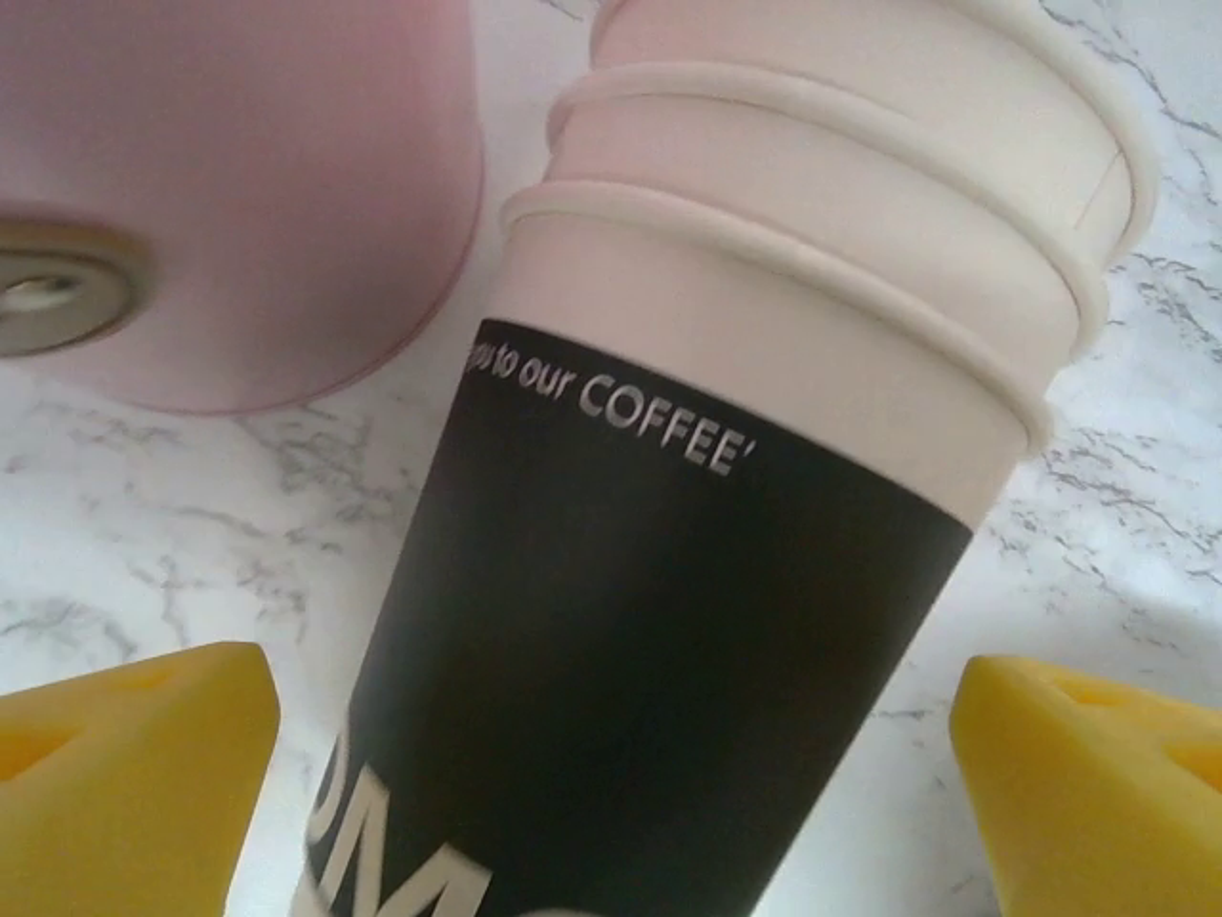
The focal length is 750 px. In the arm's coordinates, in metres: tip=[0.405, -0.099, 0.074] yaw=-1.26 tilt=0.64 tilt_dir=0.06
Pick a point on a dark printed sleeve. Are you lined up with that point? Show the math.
Dark printed sleeve: at (764, 478)
Spot straight below the gripper: (616, 688)
Gap right in the picture ≈ 0.012 m
Gap up in the picture ≈ 0.025 m
Picture right, in the arm's axes = (cos(yaw), sin(yaw)) = (cos(-1.26), sin(-1.26)) = (0.306, -0.952)
Picture up, in the arm's axes = (-sin(yaw), cos(yaw)) = (0.952, 0.306)
Move = gap right × picture right + gap up × picture up = 0.012 × (0.306, -0.952) + 0.025 × (0.952, 0.306) = (0.027, -0.004) m
Target = tip + move = (0.405, -0.099) + (0.027, -0.004) = (0.432, -0.103) m
Distance to move = √(0.027² + (-0.004)²) = 0.027 m
Lined up (within 0.02 m)? 0.027 ≥ 0.02, so no
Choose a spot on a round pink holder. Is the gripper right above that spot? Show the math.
Round pink holder: at (230, 190)
Spot straight below the gripper: (616, 688)
Gap right in the picture ≈ -0.042 m
Gap up in the picture ≈ 0.052 m
Picture right, in the arm's axes = (cos(yaw), sin(yaw)) = (cos(-1.26), sin(-1.26)) = (0.306, -0.952)
Picture up, in the arm's axes = (-sin(yaw), cos(yaw)) = (0.952, 0.306)
Move = gap right × picture right + gap up × picture up = -0.042 × (0.306, -0.952) + 0.052 × (0.952, 0.306) = (0.037, 0.056) m
Target = tip + move = (0.405, -0.099) + (0.037, 0.056) = (0.442, -0.043) m
Distance to move = √(0.037² + 0.056²) = 0.067 m
Lined up (within 0.02 m)? 0.067 ≥ 0.02, so no
